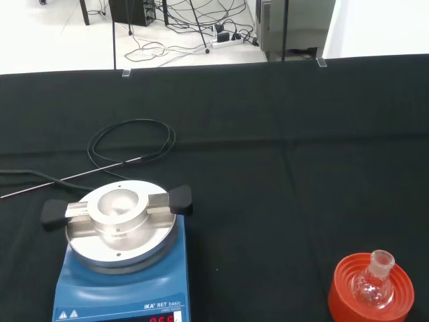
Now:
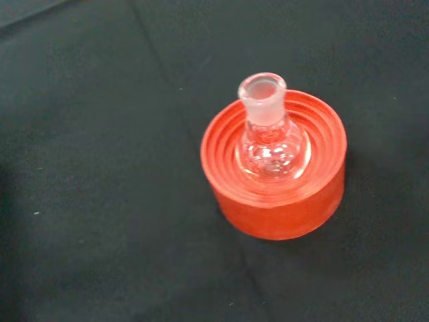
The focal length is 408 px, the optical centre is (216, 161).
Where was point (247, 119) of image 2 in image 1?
[368, 268]
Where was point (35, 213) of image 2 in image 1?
[216, 269]
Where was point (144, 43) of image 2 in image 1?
[292, 187]
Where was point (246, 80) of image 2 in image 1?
[375, 251]
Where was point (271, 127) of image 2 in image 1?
[379, 277]
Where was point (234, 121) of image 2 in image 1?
[353, 264]
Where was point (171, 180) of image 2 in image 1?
[300, 280]
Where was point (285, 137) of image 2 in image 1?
[383, 286]
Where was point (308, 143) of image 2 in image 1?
[392, 293]
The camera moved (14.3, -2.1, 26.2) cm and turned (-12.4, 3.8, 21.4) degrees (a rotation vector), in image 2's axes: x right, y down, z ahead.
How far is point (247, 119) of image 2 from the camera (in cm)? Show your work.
In image 1: (368, 268)
Lens distortion: small
Corrected for the turn = (368, 268) rotated by (12.4, -3.8, -21.4) degrees = (347, 123)
Disparity in x = 347 - 247 = 100 px
Pixels from centre = 347 - 216 = 131 px
Depth = (focal length * move right - pixels from centre * move ahead) / disparity = (408 * 14.3 - 131 * 26.2) / 100 = (5834.4 - 3432.2) / 100 = 2402.2 / 100 = 24.0 cm
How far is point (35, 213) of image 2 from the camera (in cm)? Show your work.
In image 1: (216, 269)
Lens distortion: small
Corrected for the turn = (216, 269) rotated by (12.4, -3.8, -21.4) degrees = (212, 178)
Disparity in x = 212 - 35 = 177 px
Pixels from centre = 212 - 216 = -4 px
Depth = (focal length * move right - pixels from centre * move ahead) / disparity = (408 * 14.3 - (-4) * 26.2) / 177 = (5834.4 - (-104.8)) / 177 = 5939.2 / 177 = 33.6 cm
